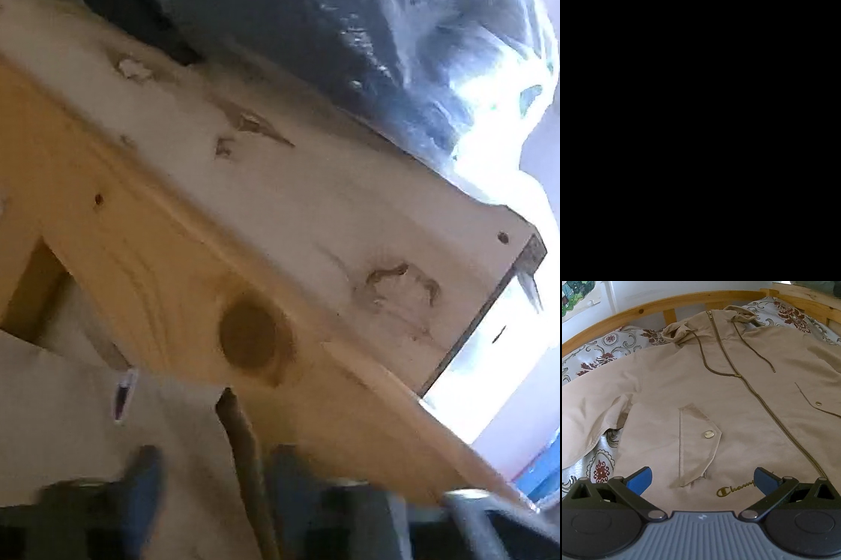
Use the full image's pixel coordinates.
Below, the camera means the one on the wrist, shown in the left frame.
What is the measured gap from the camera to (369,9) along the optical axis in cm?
16.7

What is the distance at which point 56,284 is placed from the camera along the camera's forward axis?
9.54 inches

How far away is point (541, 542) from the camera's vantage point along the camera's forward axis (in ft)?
0.245

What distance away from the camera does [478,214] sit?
15.8cm

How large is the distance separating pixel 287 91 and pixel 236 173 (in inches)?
1.44

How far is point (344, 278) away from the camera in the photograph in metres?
0.170

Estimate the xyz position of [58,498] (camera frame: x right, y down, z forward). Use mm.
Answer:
(-37, 36, 84)

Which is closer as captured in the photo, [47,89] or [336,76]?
[336,76]

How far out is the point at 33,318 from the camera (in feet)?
0.797

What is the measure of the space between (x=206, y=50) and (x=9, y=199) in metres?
0.121

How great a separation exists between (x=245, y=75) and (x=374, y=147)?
0.068 meters

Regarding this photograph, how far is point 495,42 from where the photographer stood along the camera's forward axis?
0.599ft

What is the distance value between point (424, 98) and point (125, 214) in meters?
0.112

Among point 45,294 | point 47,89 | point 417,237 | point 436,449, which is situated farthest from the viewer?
point 47,89

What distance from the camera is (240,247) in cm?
17.8

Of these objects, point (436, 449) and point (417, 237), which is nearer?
point (436, 449)

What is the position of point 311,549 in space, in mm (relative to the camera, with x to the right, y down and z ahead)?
(6, 45, 87)
